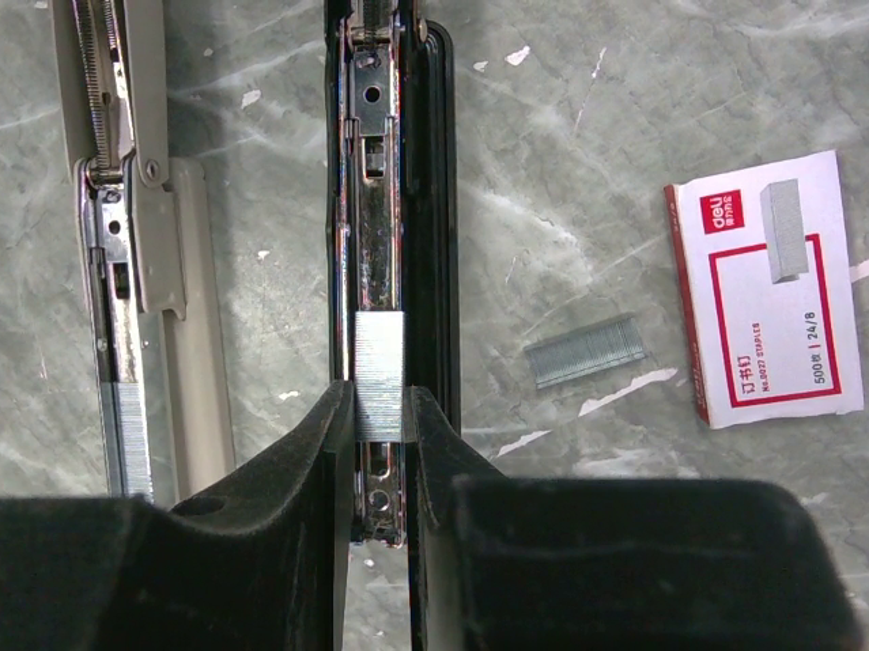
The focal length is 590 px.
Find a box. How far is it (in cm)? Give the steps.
Position in the image: (758, 216)
Edges: (749, 169), (786, 416)
Size in the image = √((786 − 749)² + (416 − 169)²) = 250 px
True size ≈ 6.6 cm
Distance from the camera = focal length × true size ÷ size in the image = 590 × 6.6 ÷ 250 = 15.6 cm
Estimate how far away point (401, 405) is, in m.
0.145
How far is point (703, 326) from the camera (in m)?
0.159
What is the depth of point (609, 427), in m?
0.179
